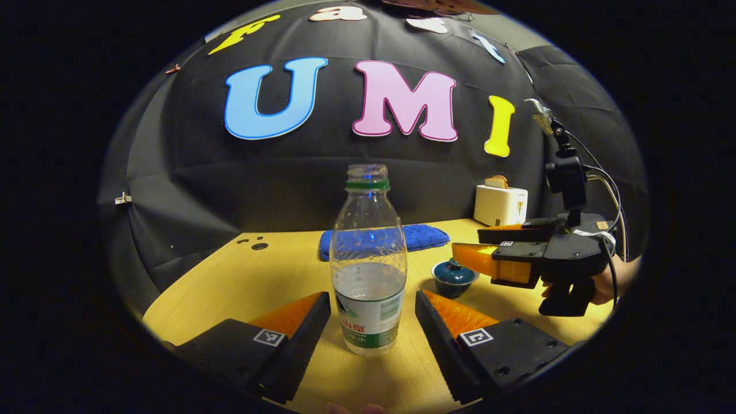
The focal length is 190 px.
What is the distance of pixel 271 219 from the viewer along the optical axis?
540mm

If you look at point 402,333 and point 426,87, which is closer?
point 402,333

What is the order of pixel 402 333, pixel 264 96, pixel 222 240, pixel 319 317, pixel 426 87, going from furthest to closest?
pixel 222 240 > pixel 426 87 > pixel 264 96 > pixel 402 333 > pixel 319 317

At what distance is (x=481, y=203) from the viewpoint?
0.664 m

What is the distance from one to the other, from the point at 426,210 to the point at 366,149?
12.47 inches

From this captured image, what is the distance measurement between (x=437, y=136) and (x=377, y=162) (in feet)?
0.737

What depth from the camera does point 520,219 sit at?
527 millimetres

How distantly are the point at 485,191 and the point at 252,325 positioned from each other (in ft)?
2.547

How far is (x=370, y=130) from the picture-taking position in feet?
1.598

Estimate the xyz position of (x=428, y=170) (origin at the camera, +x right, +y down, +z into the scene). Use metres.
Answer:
(0.185, -0.150, 0.585)

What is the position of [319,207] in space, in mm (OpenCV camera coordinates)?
(-161, -9, 559)

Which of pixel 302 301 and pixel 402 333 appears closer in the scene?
pixel 302 301

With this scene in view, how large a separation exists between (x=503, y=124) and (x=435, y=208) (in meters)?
0.532

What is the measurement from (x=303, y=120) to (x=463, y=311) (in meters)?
0.540

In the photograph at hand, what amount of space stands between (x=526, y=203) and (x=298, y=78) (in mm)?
895

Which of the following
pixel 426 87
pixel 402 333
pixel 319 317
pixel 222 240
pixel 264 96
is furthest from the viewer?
pixel 222 240

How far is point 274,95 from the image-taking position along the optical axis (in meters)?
0.371

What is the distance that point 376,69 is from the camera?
410 mm

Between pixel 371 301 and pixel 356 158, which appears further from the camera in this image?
pixel 356 158

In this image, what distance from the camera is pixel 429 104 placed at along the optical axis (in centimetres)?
48.7

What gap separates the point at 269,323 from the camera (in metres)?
0.082

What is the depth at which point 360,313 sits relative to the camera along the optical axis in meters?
0.128

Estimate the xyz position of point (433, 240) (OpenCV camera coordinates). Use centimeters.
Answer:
(15.8, 8.7, 46.3)
